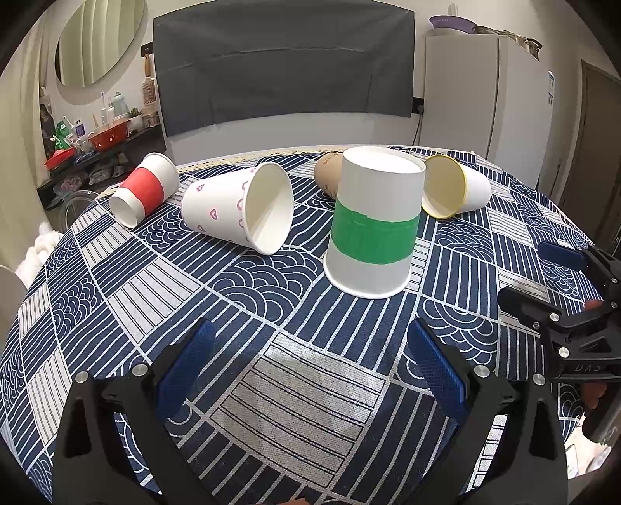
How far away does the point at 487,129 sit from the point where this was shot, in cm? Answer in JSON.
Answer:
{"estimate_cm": 61.2}
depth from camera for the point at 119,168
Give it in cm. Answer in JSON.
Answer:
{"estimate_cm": 63.8}
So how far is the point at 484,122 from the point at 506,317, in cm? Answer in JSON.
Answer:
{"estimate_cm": 86.9}
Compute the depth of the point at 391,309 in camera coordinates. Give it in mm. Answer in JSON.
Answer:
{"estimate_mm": 157}
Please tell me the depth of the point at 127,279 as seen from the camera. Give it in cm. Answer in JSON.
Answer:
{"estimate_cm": 17.7}
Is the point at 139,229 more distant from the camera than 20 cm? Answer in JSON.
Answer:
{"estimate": true}
